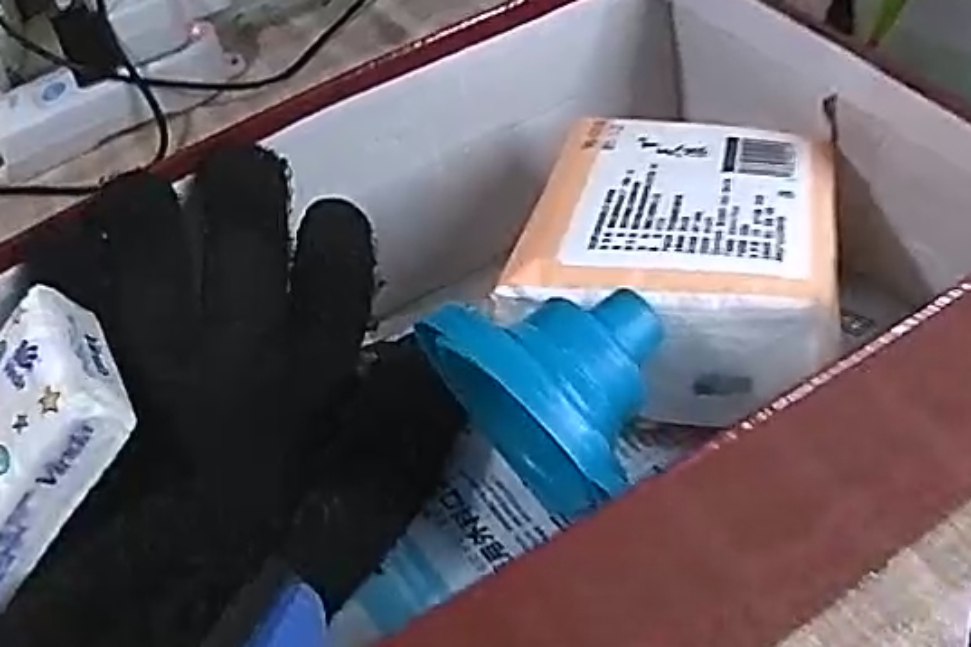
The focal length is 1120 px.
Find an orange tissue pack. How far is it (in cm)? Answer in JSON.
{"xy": [695, 219], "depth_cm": 29.3}
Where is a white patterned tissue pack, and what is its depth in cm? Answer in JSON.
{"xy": [20, 445], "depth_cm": 23.5}
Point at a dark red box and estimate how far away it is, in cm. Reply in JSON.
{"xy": [731, 562], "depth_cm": 24.5}
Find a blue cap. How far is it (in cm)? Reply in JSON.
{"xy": [559, 391], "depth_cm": 23.5}
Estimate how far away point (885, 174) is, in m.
0.333
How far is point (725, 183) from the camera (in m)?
0.310
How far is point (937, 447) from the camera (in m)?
0.279
